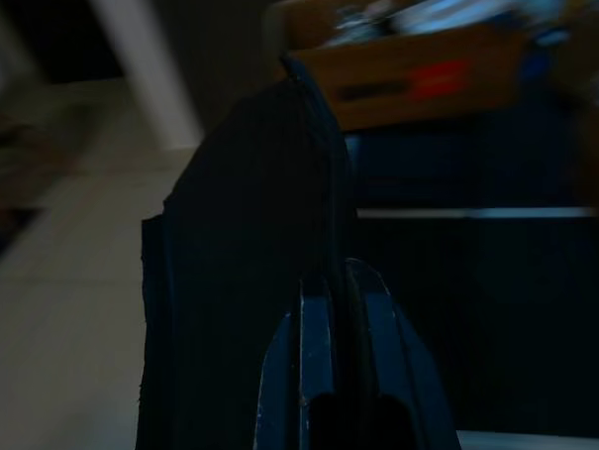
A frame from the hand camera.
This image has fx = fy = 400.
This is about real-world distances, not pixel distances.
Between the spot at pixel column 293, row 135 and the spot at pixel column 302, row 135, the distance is 0.4 centimetres.
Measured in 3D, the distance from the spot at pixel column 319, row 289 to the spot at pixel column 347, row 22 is 88.2 centimetres.
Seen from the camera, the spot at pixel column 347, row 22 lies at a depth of 84.5 centimetres.
